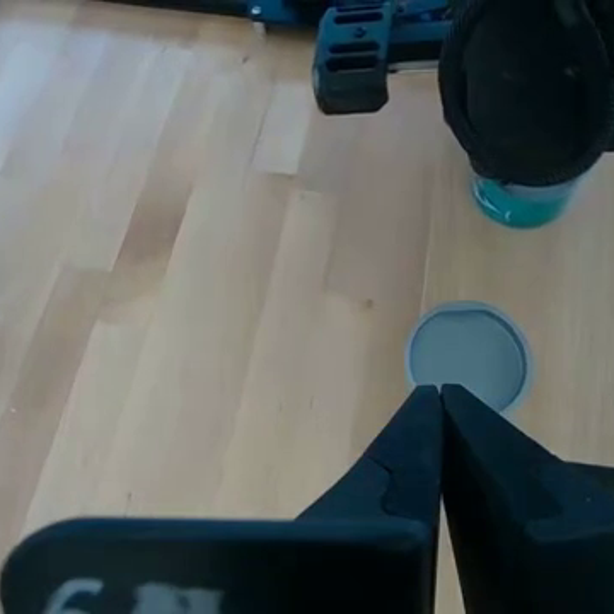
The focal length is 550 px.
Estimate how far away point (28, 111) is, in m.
0.556
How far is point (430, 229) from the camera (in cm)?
34.1
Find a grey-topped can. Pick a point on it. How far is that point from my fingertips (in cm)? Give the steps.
Where the fingertips would meet: at (433, 409), depth ~ 11.0 cm
Grey-topped can: at (468, 355), depth ~ 28.7 cm
Ahead = object depth - fingertip depth = 28.7 - 11.0 = 17.7 cm
Right of the fingertips ~ 3.4 cm
Down from the fingertips ~ 0.3 cm
Distance = sqrt(ahead**2 + right**2 + down**2) = sqrt(17.7**2 + 3.4**2 + 0.3**2) = 18.0 cm
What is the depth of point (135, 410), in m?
0.447
